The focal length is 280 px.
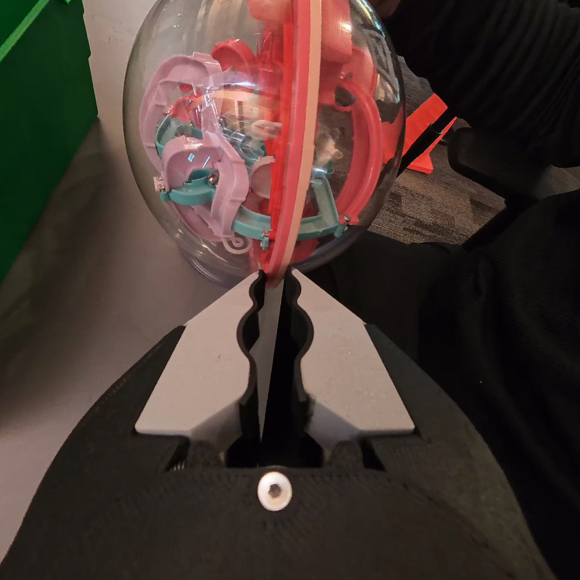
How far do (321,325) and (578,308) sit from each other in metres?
0.22

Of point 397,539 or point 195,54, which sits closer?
point 397,539

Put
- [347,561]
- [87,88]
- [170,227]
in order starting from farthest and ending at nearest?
[87,88]
[170,227]
[347,561]

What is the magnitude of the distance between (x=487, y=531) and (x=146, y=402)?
0.07m

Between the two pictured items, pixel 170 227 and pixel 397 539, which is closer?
pixel 397 539

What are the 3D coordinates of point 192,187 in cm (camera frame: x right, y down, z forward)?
(-4.2, -4.4, 11.8)

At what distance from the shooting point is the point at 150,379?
0.237 feet

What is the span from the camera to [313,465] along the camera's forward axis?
214mm

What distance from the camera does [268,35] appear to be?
0.10 m

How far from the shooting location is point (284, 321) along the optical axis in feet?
0.81

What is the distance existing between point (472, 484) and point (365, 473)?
0.85 inches

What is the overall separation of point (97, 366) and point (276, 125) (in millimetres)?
192

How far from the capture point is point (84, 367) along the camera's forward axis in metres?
0.18

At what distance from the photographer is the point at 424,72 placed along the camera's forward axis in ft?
1.05

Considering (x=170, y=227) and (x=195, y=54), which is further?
(x=170, y=227)

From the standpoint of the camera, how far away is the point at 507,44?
28.4 centimetres

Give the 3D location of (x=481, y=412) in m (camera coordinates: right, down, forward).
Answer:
(0.156, 0.100, 0.230)

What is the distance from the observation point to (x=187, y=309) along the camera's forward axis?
0.22 m

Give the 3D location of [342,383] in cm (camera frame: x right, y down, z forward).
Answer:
(1.4, 2.5, 7.4)

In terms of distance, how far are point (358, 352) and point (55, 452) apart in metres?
0.20

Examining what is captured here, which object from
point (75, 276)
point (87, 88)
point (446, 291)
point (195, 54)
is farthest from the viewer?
point (446, 291)

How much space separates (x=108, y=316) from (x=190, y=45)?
17.5 centimetres

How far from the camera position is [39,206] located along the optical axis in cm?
20.0
